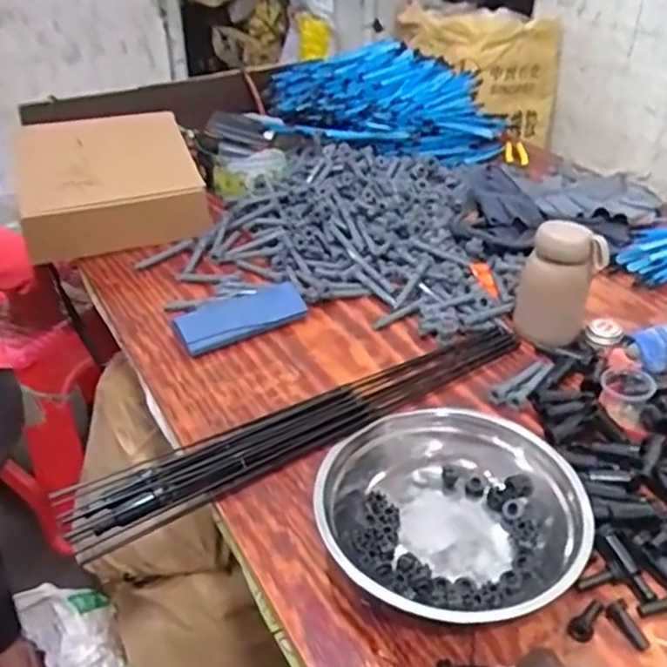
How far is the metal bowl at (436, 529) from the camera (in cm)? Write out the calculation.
Edge pixels: (314, 515), (594, 515)
Real size ~ 23.7 cm
Apparent size = 594 - 314 = 280 px
Focal length ~ 690 px
Distance = focal length * real size / apparent size = 690 * 23.7 / 280 = 58.4 cm
